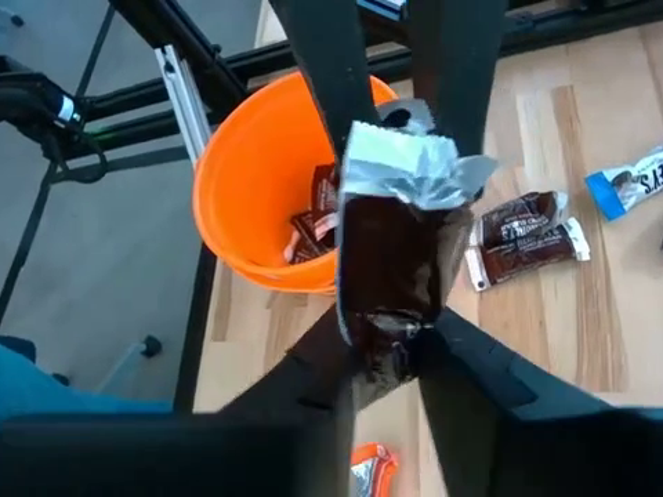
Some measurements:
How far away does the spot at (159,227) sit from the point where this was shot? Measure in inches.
66.6 inches

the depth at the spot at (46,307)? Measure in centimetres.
176.9 centimetres

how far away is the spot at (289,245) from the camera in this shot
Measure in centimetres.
36.5 centimetres

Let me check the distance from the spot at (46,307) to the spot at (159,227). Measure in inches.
21.9 inches

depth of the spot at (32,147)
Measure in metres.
2.308 metres

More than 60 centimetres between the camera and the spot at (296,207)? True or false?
false

